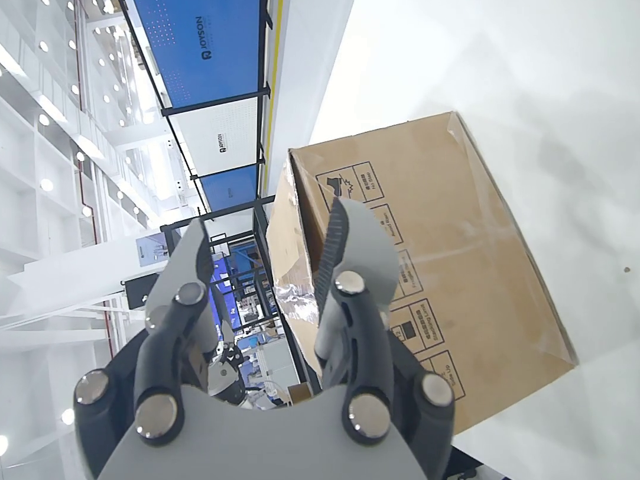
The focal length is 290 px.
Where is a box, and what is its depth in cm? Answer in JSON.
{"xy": [439, 263], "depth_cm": 21.5}
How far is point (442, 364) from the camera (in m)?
0.20
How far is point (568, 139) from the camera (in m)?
0.18
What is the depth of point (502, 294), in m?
0.21
